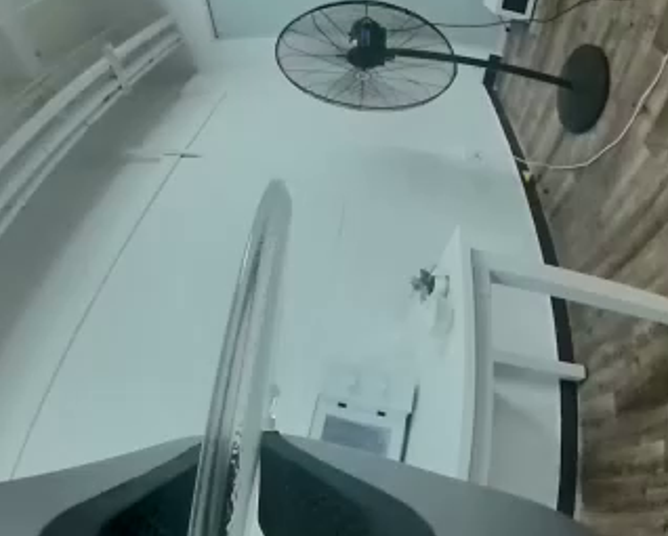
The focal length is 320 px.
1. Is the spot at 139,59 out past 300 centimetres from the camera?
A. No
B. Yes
A.
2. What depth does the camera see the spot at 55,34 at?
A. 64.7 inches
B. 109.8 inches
A.
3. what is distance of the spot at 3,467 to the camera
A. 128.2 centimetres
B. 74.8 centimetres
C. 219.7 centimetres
B.
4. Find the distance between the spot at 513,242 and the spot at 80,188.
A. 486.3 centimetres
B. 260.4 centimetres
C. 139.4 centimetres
B.
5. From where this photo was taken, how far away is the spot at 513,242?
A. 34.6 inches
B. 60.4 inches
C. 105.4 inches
B.
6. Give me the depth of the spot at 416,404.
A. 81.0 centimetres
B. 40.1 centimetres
A.
